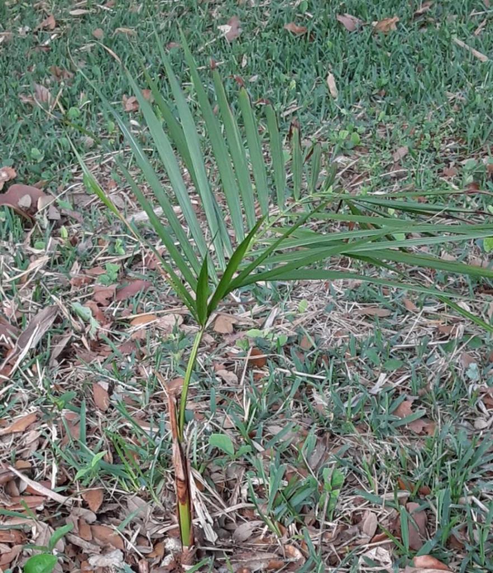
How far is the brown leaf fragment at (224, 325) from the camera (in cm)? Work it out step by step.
Edges: (214, 322), (234, 322)
Physical size ≈ 5.4 cm
Size in pixels = 234 − 214 = 20 px
Focal length ≈ 650 px
Depth = focal length × physical size ÷ size in pixels = 650 × 5.4 ÷ 20 = 175.5 cm
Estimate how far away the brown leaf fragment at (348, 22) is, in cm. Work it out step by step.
Edges: (337, 14), (358, 29)
Physical size ≈ 12.1 cm
Size in pixels = √((358 − 337)² + (29 − 14)²) = 26 px
Depth = focal length × physical size ÷ size in pixels = 650 × 12.1 ÷ 26 = 302.5 cm
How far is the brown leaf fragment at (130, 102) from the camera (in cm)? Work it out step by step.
Edges: (130, 96), (130, 112)
Physical size ≈ 6.8 cm
Size in pixels = 112 − 96 = 16 px
Depth = focal length × physical size ÷ size in pixels = 650 × 6.8 ÷ 16 = 276.2 cm
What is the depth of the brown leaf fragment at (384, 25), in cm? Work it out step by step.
Edges: (374, 28), (398, 20)
Physical size ≈ 12.2 cm
Size in pixels = √((398 − 374)² + (28 − 20)²) = 25 px
Depth = focal length × physical size ÷ size in pixels = 650 × 12.2 ÷ 25 = 317.2 cm
